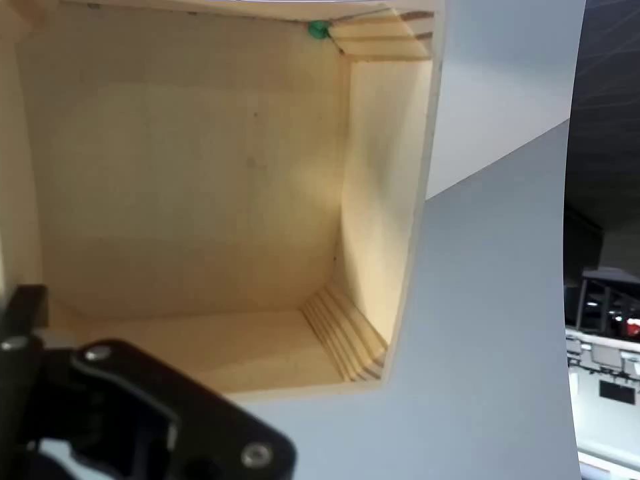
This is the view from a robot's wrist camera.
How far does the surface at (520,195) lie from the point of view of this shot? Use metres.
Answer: approx. 0.61 m
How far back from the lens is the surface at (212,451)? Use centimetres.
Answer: approx. 8 cm
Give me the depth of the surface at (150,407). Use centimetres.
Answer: approx. 11 cm
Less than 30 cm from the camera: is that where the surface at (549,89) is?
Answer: no
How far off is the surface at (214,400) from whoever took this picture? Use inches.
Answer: approx. 4 in
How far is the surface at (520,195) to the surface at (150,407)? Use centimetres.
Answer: approx. 58 cm
